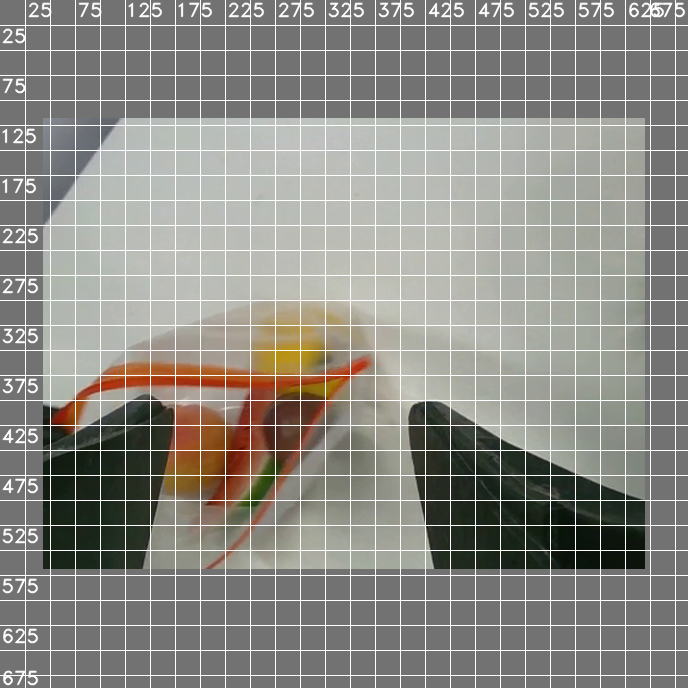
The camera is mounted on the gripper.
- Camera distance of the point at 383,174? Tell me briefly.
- The point at 383,174 sits about 50.4 cm away.
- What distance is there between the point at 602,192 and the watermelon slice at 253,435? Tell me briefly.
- About 33.9 cm apart.
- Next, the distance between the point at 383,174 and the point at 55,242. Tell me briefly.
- The distance is about 40.1 cm.
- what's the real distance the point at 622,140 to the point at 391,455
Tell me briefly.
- roughly 31.9 cm
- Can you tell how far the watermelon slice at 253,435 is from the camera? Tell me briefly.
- It's 40.4 cm away.
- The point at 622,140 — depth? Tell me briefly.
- Close to 44.9 cm.
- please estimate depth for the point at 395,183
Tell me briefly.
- Maybe 49.8 cm.
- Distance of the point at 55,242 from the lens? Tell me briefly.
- The point at 55,242 sits about 60.7 cm away.
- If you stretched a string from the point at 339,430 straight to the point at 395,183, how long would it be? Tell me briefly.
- It comes to 23.8 cm.
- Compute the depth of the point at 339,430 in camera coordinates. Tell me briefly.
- I'd estimate 42.2 cm.
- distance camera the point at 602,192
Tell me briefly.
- The camera is 43.9 cm from the point at 602,192.
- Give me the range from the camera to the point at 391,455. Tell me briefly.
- That's 41.8 cm.
